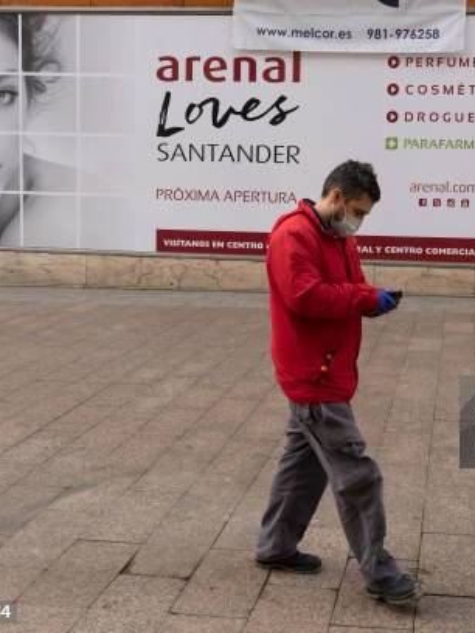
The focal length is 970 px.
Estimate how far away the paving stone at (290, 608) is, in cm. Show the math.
Edge pixels: (254, 608), (332, 608)
Actual span: about 30.7 cm
Span in pixels = 332 - 254 = 78 px
Depth = focal length * actual span / span in pixels = 970 * 30.7 / 78 = 381.8 cm
